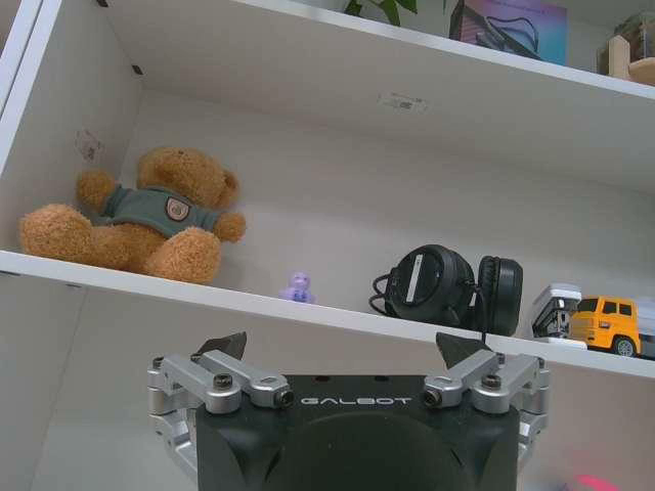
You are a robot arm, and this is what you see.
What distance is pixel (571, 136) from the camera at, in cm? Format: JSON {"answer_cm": 60.5}
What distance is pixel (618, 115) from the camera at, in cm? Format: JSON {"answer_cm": 53.9}
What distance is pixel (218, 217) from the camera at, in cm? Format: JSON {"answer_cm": 54.8}
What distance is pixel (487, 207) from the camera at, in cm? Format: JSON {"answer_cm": 70.3}
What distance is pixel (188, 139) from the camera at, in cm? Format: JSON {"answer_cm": 65.8}
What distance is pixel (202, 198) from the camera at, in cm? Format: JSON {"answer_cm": 56.5}
